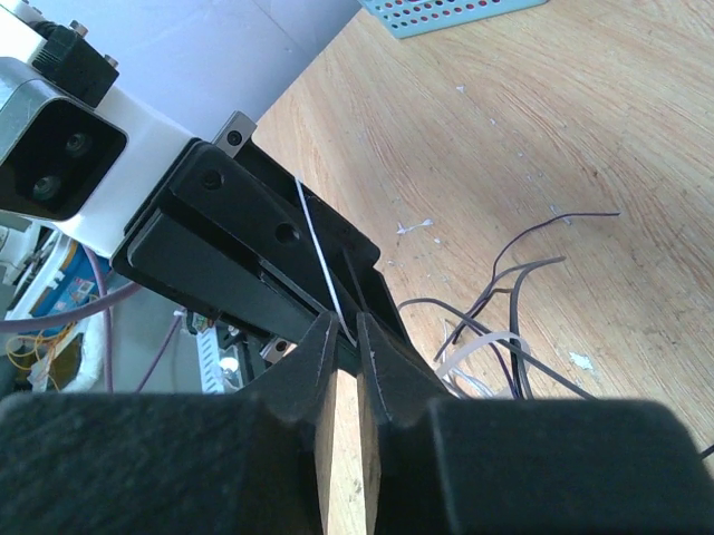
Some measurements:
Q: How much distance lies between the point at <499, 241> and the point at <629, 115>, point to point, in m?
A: 0.134 meters
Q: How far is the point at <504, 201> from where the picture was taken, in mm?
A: 374 millimeters
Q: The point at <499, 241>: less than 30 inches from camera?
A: Yep
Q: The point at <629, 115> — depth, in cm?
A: 33.0 centimeters
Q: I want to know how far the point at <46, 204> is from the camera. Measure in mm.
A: 144 millimeters
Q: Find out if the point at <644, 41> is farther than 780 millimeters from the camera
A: Nope
